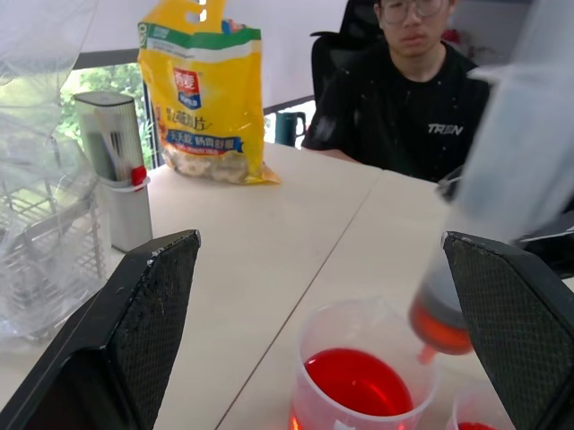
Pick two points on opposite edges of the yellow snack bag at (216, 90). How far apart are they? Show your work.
Actual span ≈ 16.9 cm
Edges: (151, 98), (260, 86)
Span in the image = √((260 - 151)² + (98 - 86)²) = 110 px
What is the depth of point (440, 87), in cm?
89.6
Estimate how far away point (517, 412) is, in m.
0.07
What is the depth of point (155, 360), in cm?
6.9
